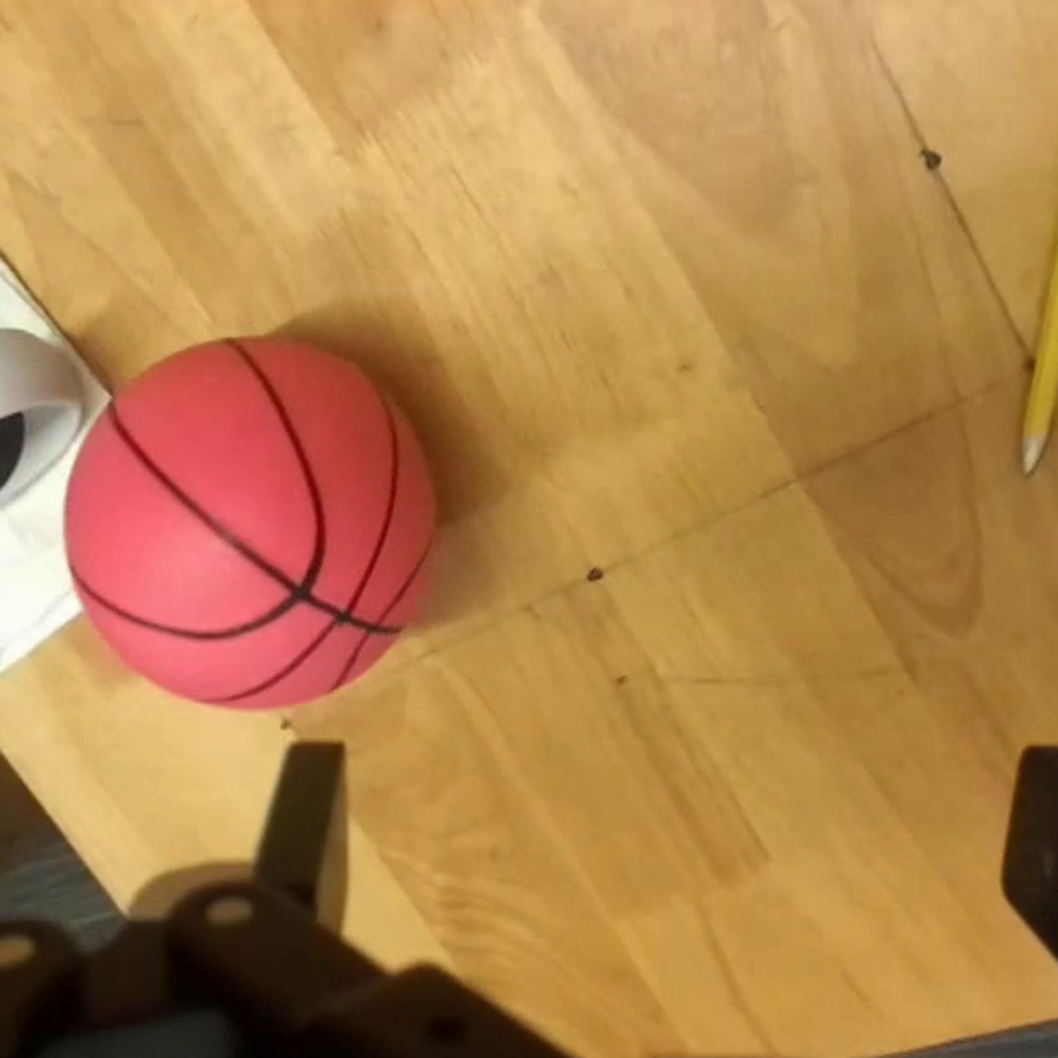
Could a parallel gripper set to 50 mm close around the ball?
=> No
